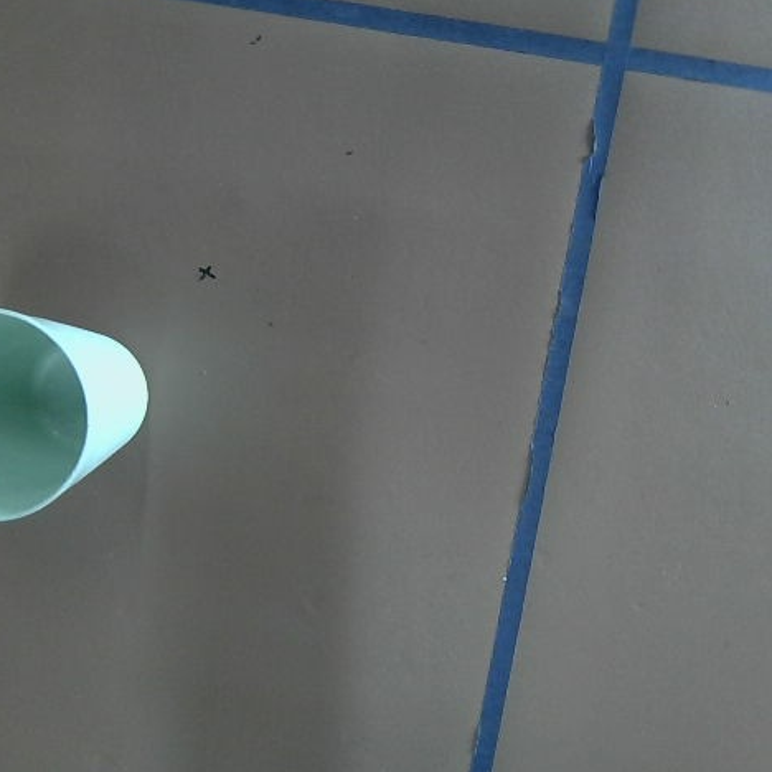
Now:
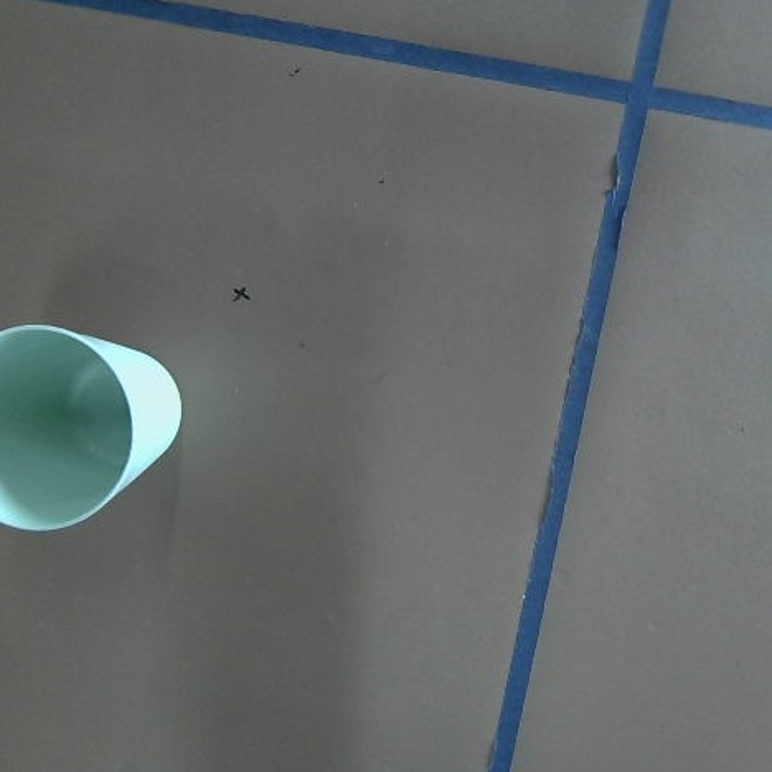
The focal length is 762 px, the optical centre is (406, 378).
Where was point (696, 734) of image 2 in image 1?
[685, 716]
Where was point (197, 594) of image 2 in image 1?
[169, 583]
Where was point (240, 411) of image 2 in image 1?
[208, 394]
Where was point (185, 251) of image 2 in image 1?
[147, 229]
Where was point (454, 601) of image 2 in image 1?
[434, 585]
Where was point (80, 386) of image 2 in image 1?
[43, 372]
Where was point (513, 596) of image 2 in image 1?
[494, 578]
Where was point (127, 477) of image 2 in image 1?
[87, 464]
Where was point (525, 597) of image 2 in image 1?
[506, 580]
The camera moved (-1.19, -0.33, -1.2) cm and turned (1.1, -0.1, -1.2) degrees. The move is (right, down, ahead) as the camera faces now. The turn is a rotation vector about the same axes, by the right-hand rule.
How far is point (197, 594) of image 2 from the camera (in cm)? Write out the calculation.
In image 1: (169, 583)
Lens distortion: small
Without the rotation = (169, 583) rotated by (-1.1, 0.1, 1.2) degrees = (165, 594)
Disparity in x = 165 - 197 = -32 px
Pixels from centre = 165 - 406 = -241 px
Depth = (focal length * move right - pixels from centre * move ahead) / disparity = (762 * (-1.19) - (-241) * (-1.2)) / (-32) = (-906.78 - 289.2) / (-32) = -1195.98 / (-32) = 37.4 cm
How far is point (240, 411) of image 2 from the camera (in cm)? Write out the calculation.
In image 1: (208, 394)
Lens distortion: small
Without the rotation = (208, 394) rotated by (-1.1, 0.1, 1.2) degrees = (209, 404)
Disparity in x = 209 - 240 = -31 px
Pixels from centre = 209 - 406 = -197 px
Depth = (focal length * move right - pixels from centre * move ahead) / disparity = (762 * (-1.19) - (-197) * (-1.2)) / (-31) = (-906.78 - 236.4) / (-31) = -1143.18 / (-31) = 36.9 cm
